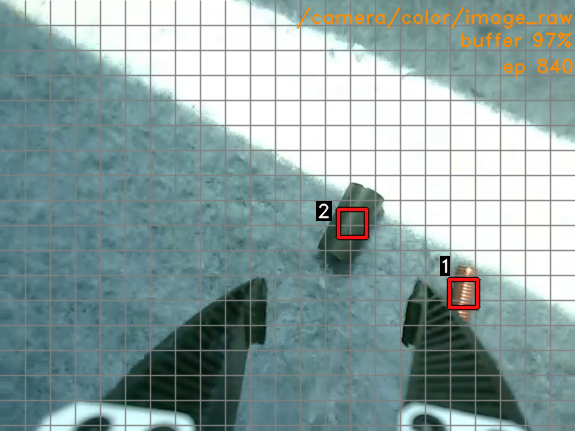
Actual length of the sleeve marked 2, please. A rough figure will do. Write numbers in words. Three centimetres.
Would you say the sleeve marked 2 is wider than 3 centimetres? No.
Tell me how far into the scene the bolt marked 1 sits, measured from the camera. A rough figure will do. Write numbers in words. Eighteen centimetres.
